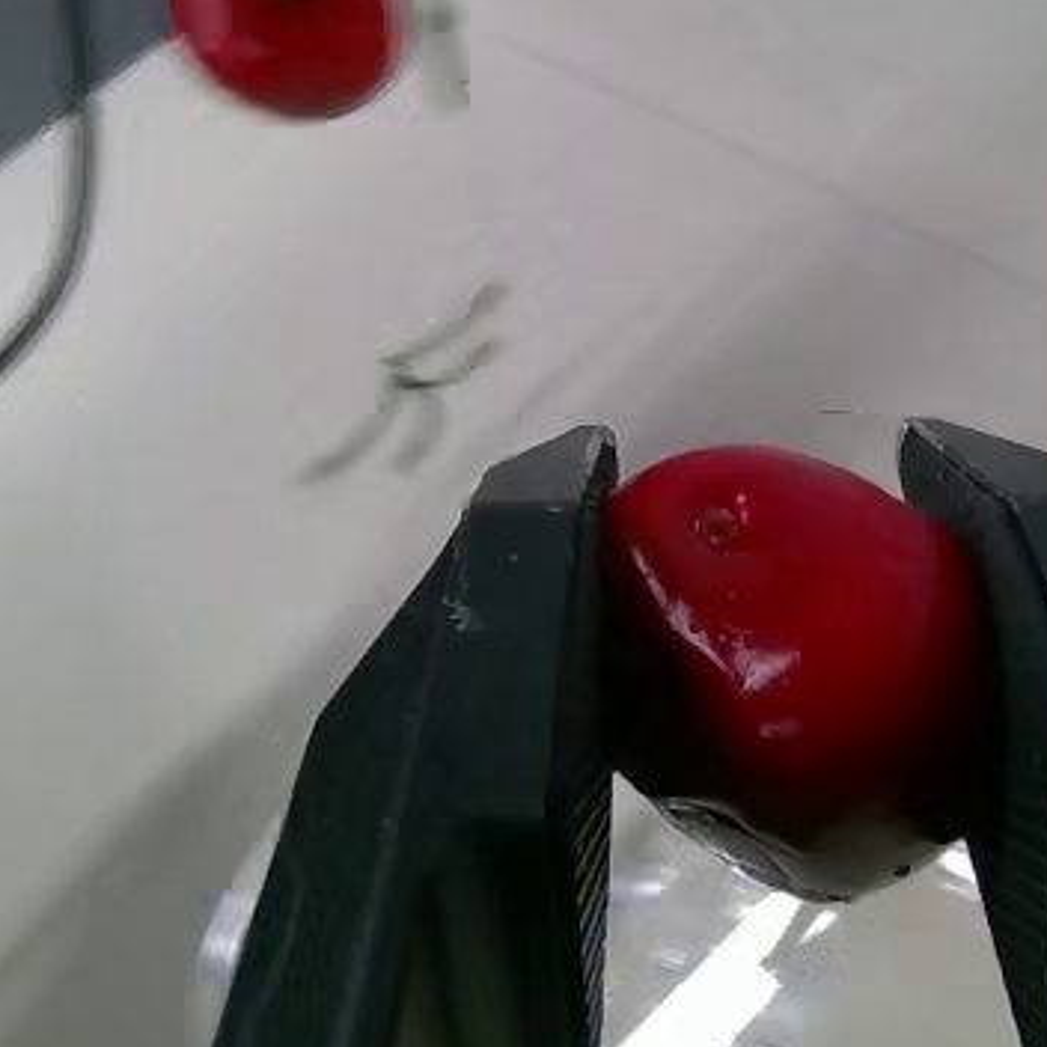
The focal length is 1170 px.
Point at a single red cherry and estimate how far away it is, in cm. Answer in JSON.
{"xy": [792, 632], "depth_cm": 7.3}
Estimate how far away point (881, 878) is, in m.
0.078
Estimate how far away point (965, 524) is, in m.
0.081
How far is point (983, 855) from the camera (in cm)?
7.7
